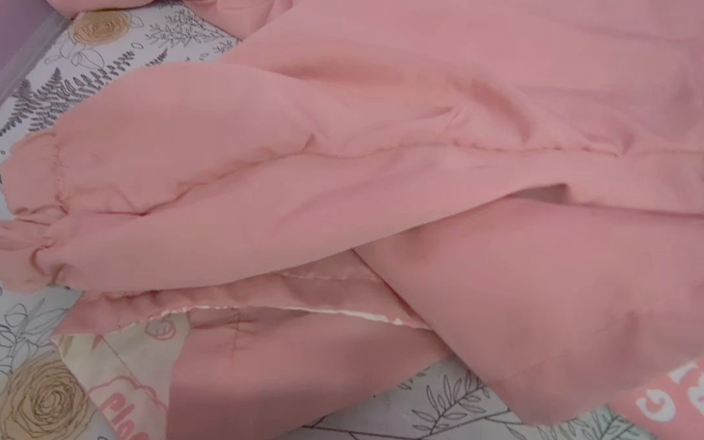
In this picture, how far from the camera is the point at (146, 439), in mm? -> 150 millimetres
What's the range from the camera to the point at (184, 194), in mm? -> 167 millimetres
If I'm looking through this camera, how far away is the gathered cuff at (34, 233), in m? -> 0.157 metres
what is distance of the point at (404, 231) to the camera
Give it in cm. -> 15.4 centimetres
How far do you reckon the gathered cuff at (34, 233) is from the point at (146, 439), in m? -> 0.083 metres
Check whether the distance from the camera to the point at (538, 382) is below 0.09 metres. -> nope
